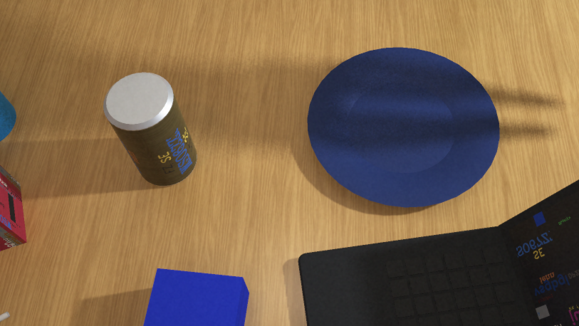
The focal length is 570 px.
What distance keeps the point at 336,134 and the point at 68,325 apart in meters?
0.336

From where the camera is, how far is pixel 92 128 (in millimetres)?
660

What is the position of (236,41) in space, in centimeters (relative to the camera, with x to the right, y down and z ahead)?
(-6.6, -15.3, 71.2)

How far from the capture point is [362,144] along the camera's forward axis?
0.625 metres

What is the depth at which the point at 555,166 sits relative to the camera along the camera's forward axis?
0.605 meters

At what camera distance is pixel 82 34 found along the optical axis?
0.732 metres

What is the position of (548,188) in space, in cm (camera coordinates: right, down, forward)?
(27.1, 2.7, 59.2)

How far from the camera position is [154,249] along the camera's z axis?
583 mm

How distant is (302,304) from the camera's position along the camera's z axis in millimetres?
548

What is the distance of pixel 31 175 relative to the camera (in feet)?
2.080

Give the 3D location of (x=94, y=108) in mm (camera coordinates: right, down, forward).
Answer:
(-232, -65, 674)

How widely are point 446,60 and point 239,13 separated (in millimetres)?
269

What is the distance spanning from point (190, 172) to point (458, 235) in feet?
0.944

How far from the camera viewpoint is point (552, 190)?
0.592 metres

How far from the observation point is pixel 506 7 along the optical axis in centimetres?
71.5

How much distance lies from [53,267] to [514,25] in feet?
1.975

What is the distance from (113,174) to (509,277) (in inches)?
16.73

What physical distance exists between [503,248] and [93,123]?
46.9cm
